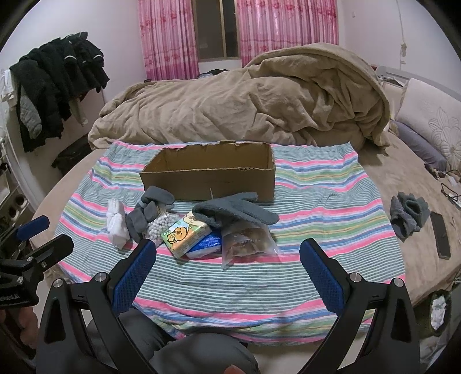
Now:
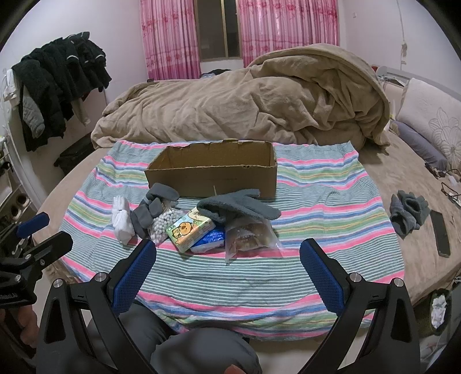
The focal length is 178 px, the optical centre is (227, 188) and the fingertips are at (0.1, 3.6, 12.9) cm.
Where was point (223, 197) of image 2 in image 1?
[219, 201]
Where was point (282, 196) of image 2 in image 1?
[281, 198]
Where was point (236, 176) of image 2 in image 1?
[233, 179]
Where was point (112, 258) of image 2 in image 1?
[107, 263]
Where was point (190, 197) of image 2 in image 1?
[186, 200]
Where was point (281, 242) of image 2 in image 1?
[280, 247]
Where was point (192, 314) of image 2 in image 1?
[188, 320]
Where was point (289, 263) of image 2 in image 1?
[288, 268]
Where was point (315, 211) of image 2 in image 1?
[315, 214]
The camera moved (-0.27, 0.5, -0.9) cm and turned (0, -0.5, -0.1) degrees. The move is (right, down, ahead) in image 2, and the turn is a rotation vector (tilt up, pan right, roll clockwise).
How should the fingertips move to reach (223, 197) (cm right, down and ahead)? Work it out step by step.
Match in image 1: (219, 201)
Lens distortion: small
Corrected for the turn = (219, 201) rotated by (0, 0.5, 0.1) degrees = (221, 201)
Parallax in y = 201 - 197 = 4 px, too small to triangulate
Depth by eye ~ 25.3 cm
Right of the camera = (x - centre x) * depth / focal length = (223 - 227) * 25.3 / 178 = -0.6 cm
Down from the camera = (y - centre y) * depth / focal length = (197 - 188) * 25.3 / 178 = 1.3 cm
Offset = (right, down, depth) - fingertips = (-0.6, 1.3, 25.3) - (0.1, 3.6, 12.9) = (-0.7, -2.3, 12.4) cm
Between the fingers? no
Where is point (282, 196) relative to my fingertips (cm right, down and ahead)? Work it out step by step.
Match in image 1: (281, 198)
Lens distortion: small
Corrected for the turn = (281, 198) rotated by (0, 0.5, 0.1) degrees = (283, 198)
Parallax in y = 198 - 196 = 2 px, too small to triangulate
Depth by eye ~ 33.3 cm
Right of the camera ~ 10.7 cm
Down from the camera ~ 1.5 cm
Offset = (right, down, depth) - fingertips = (10.7, 1.5, 33.3) - (0.1, 3.6, 12.9) = (10.6, -2.1, 20.4) cm
Between the fingers? no
